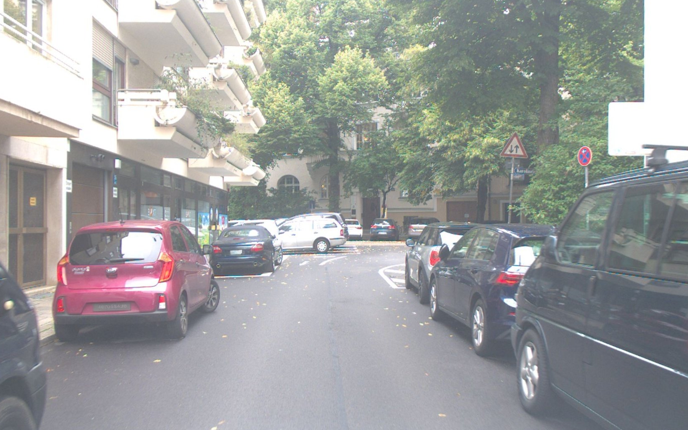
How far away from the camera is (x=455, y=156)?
129 ft

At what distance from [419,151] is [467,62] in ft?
80.0

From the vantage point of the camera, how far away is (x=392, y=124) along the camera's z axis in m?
47.4

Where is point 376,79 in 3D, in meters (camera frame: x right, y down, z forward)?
(2.05, -8.15, 42.39)

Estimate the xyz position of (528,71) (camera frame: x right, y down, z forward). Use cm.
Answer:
(544, -404, 1993)

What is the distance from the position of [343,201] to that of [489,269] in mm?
49365

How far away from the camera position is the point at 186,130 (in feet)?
57.8

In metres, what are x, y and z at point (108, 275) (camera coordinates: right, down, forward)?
(-2.89, 0.70, 8.25)

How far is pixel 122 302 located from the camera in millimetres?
8165

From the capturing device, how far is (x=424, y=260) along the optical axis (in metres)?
12.2

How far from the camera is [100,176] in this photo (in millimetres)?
16279

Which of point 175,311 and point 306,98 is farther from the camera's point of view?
point 306,98

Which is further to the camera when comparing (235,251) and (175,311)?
(235,251)

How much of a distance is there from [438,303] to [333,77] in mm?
33620

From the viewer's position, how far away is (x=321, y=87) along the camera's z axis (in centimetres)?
4278

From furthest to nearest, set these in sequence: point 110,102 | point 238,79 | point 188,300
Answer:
point 238,79, point 110,102, point 188,300

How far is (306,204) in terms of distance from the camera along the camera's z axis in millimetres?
51384

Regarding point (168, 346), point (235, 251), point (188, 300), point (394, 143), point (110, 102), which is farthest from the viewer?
point (394, 143)

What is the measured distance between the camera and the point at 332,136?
49815 mm

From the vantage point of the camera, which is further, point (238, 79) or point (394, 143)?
point (394, 143)

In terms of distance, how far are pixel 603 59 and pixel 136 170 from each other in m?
14.3

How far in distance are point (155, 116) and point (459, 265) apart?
10.0 meters

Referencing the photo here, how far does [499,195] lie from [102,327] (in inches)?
1775
